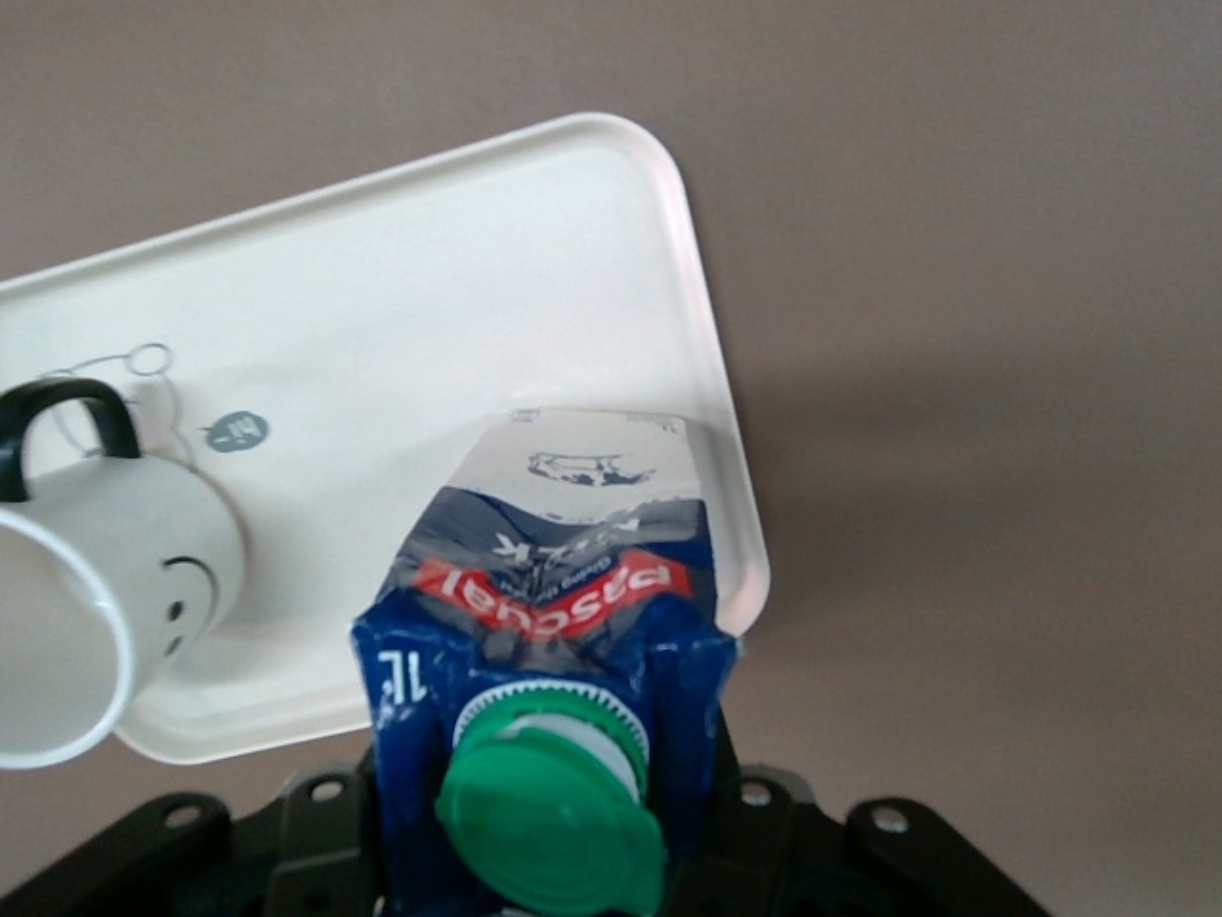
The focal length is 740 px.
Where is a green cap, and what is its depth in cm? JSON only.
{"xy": [541, 803], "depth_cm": 10.1}
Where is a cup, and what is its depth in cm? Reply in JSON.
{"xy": [121, 545], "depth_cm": 24.9}
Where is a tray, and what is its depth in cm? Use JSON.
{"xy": [316, 348], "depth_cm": 29.9}
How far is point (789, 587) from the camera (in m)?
0.322
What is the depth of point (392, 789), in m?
0.114
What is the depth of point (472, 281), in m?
0.291
